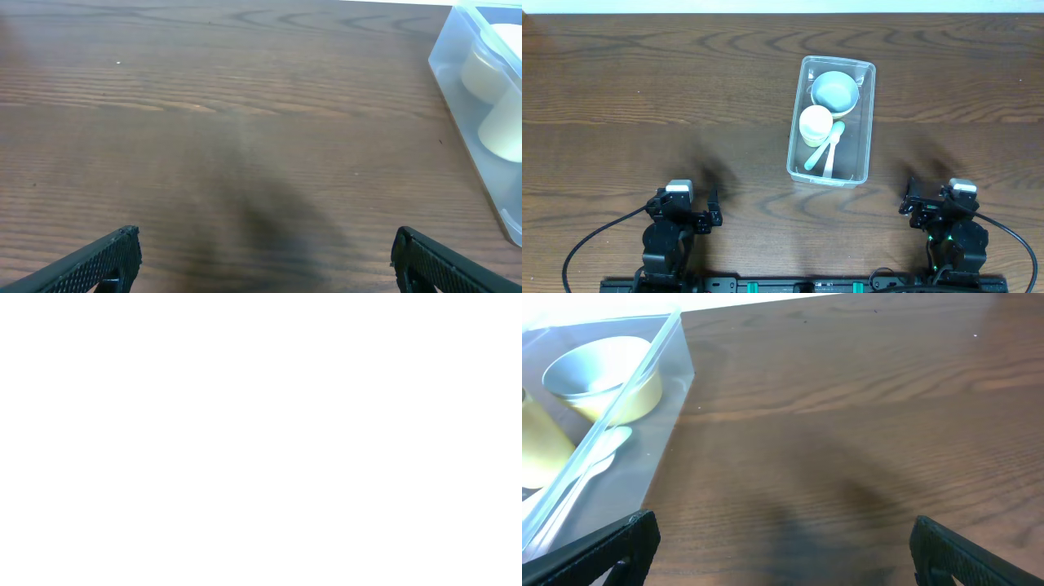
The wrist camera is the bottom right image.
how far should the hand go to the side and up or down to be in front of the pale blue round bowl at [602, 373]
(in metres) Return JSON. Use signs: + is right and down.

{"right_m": -0.239, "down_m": -0.006}

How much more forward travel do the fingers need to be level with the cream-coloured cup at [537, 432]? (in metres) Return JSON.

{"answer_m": 0.137}

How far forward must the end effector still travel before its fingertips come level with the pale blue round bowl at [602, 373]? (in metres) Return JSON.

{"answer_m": 0.280}

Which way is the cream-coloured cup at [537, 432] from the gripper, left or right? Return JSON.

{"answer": "left"}

